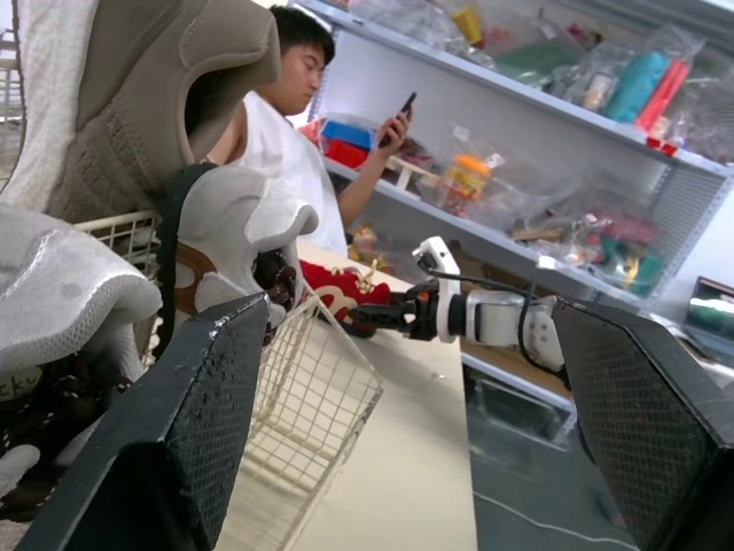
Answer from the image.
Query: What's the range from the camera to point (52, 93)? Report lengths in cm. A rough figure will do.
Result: Roughly 21 centimetres from the viewpoint.
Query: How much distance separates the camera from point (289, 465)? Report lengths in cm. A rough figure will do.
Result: Around 35 centimetres.
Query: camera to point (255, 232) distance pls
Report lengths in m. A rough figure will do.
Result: I'd say 0.20 metres.
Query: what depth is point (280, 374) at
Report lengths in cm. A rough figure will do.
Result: Looks like 34 centimetres.
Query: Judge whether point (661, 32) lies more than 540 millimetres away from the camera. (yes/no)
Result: Yes.
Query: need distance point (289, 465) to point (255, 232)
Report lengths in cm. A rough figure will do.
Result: Close to 23 centimetres.
